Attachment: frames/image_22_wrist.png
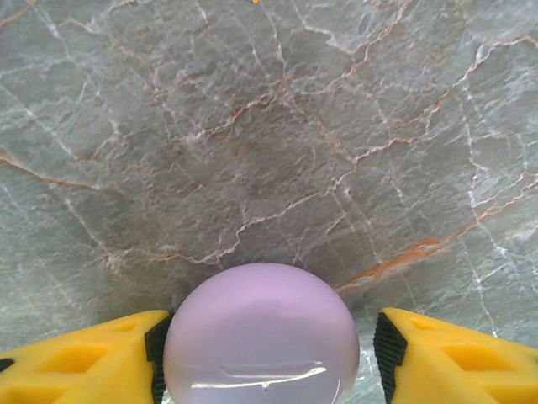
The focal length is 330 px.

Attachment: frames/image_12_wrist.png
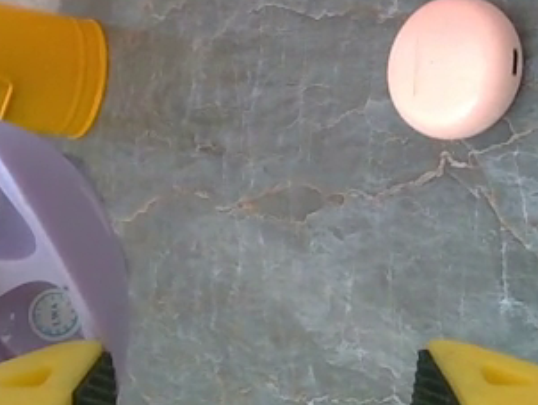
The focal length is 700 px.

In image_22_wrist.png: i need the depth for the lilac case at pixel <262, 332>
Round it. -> 7 centimeters
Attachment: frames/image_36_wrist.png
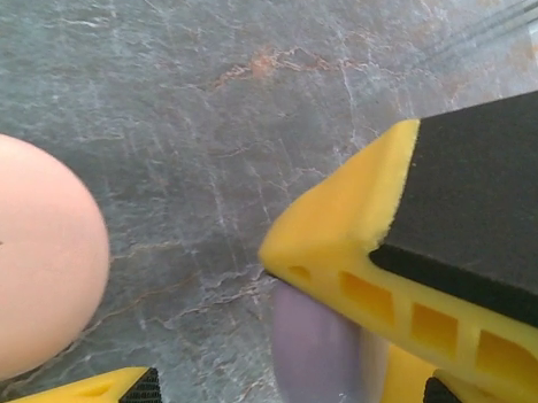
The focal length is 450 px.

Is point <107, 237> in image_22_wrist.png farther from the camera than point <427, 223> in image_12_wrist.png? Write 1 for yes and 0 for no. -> 0
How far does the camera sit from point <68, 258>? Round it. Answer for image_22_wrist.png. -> 9 centimeters
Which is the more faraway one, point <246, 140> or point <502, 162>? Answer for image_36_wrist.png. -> Point <246, 140>
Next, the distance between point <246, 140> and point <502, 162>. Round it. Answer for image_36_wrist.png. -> 11 centimeters
